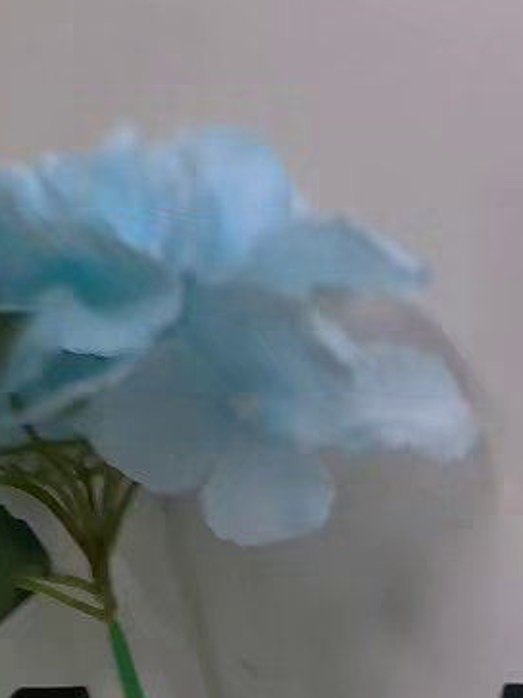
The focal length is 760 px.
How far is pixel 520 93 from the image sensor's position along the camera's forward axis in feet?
0.54

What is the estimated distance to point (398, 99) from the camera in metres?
0.18

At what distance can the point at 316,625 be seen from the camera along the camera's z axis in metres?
0.18

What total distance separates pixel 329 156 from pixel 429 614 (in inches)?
4.39

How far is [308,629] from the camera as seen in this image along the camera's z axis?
0.18 m

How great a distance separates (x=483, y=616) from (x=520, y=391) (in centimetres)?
4.7

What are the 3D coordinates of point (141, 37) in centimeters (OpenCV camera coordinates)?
(-3.8, -9.8, 23.5)

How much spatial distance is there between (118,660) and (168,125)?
0.15 m

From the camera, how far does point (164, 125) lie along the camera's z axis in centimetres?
22.5

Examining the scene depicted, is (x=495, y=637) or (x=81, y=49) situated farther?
(x=81, y=49)

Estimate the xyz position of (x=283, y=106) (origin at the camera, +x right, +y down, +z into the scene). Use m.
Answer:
(0.006, -0.065, 0.201)

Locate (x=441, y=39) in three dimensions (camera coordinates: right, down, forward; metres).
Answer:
(0.043, -0.074, 0.178)

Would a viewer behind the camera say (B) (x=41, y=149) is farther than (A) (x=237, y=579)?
Yes

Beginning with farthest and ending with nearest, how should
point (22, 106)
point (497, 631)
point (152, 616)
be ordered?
point (22, 106)
point (152, 616)
point (497, 631)

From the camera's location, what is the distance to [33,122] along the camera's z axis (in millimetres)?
259

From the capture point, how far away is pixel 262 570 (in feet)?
0.61

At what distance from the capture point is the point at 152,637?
20.2 cm

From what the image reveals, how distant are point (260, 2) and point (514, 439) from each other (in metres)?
0.14

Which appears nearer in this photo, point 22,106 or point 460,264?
point 460,264

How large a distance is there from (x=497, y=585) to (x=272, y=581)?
0.180ft

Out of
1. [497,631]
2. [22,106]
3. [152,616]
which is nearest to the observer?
[497,631]

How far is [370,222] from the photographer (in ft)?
0.60

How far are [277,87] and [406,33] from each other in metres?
0.04
